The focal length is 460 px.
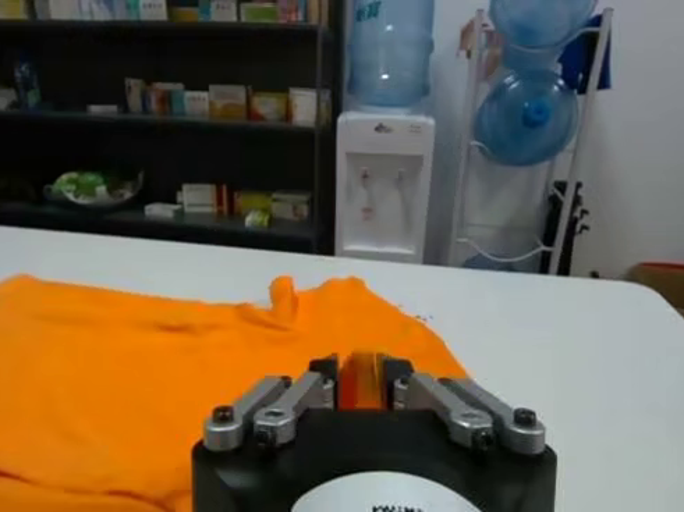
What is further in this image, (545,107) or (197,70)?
(197,70)

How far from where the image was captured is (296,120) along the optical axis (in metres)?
1.528

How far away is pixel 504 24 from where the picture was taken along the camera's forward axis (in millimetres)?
1252

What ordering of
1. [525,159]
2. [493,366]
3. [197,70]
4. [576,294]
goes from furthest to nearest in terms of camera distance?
[197,70], [525,159], [576,294], [493,366]

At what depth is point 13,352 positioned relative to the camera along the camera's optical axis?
0.405 metres

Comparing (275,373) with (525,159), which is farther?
(525,159)

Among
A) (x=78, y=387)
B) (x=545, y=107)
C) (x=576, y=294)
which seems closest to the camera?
(x=78, y=387)

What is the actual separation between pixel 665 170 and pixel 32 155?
2.531 m

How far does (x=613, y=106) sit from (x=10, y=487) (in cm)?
184.8

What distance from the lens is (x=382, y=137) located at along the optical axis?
137.6 cm

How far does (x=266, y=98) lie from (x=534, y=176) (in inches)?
40.17

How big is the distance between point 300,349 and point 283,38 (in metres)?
1.540

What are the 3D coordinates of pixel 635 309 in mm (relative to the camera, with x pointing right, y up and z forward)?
(323, -59, 507)

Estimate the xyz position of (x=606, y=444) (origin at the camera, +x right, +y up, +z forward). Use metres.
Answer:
(0.189, -0.135, 0.327)

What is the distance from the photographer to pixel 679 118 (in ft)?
5.135

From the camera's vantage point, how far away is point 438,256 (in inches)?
73.32

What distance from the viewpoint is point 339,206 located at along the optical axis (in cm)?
149.0

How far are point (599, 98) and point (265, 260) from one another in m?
1.486

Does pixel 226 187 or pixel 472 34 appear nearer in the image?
pixel 472 34

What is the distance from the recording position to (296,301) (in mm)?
494

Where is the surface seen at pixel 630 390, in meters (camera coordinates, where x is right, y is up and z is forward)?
(0.240, -0.112, 0.383)

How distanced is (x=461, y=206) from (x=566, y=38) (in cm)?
60.2

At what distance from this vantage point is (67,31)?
1716 mm
